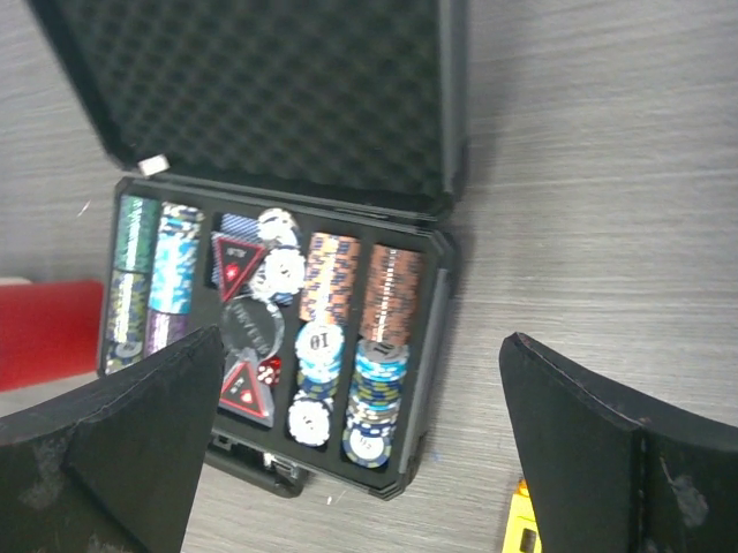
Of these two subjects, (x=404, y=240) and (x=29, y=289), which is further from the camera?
(x=29, y=289)

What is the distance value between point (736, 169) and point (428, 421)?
0.924ft

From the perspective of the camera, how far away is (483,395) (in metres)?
0.40

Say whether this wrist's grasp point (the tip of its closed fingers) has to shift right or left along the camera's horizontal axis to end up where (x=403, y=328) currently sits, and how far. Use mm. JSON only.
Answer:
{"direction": "right", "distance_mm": 27}

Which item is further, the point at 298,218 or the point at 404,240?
the point at 298,218

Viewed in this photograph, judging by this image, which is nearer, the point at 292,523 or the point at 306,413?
the point at 306,413

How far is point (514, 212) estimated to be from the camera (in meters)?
0.38

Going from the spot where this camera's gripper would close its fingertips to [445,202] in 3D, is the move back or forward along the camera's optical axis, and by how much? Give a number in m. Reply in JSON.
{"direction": "forward", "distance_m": 0.193}

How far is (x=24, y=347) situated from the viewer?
1.486 ft

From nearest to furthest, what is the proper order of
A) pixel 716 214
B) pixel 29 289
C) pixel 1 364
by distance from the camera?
pixel 716 214 < pixel 1 364 < pixel 29 289

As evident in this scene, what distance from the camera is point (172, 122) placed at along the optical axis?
1.382 ft

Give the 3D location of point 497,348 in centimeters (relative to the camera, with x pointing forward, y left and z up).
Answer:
(39.1, -10.1, -5.7)

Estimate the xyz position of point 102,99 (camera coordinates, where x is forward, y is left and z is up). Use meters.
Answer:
(0.429, 0.230, 0.153)

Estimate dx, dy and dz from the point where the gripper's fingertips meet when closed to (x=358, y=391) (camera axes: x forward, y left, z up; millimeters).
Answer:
(222, 5, -66)

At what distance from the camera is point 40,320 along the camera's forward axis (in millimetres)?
470

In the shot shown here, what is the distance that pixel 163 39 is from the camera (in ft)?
1.21

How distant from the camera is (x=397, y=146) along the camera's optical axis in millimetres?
345

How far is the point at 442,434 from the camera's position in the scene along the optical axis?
1.350 feet

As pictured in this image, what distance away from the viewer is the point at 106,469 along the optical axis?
3.29 inches

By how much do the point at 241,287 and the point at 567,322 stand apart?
26.0cm

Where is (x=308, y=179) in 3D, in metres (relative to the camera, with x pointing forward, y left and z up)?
(0.396, 0.048, 0.077)

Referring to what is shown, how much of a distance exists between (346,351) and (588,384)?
29.3 centimetres

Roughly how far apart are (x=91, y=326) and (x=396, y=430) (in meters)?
0.35

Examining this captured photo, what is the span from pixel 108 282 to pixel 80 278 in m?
0.12

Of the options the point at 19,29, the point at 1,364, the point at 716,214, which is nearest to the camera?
the point at 716,214

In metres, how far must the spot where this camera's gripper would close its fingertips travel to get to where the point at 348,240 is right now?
0.23

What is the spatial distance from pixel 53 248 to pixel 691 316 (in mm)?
652
